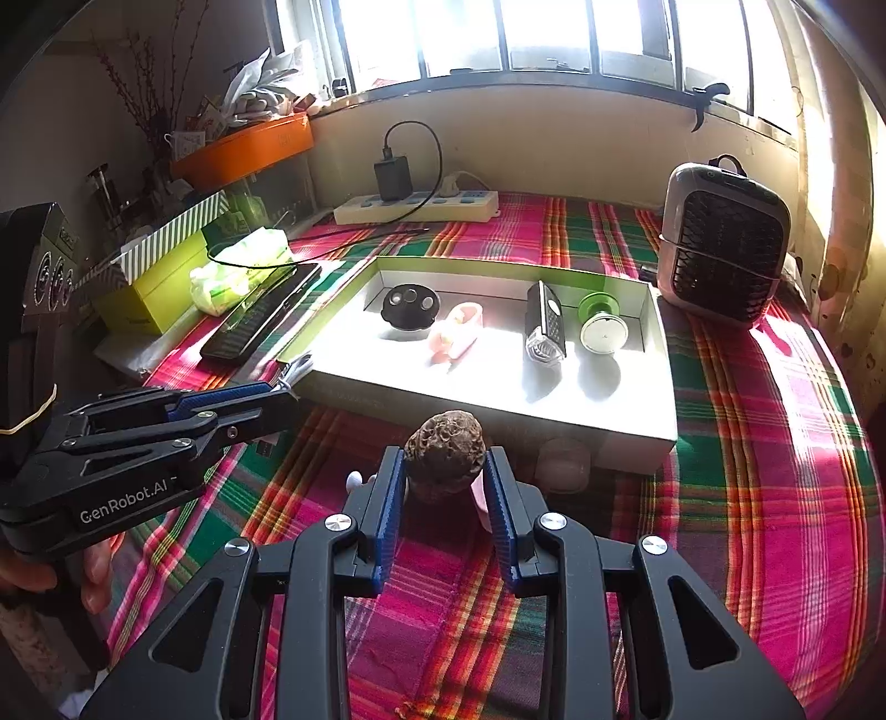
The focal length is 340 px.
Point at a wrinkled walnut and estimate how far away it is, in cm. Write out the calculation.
Pixel: (446, 452)
Edges: (437, 414), (452, 494)
Apparent size = √((452 − 437)² + (494 − 414)²) = 81 px
Real size ≈ 2.8 cm
Distance from the camera = focal length × real size ÷ apparent size = 340 × 2.8 ÷ 81 = 11.8 cm
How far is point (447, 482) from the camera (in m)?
0.109
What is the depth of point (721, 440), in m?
0.160
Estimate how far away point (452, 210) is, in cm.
42.7
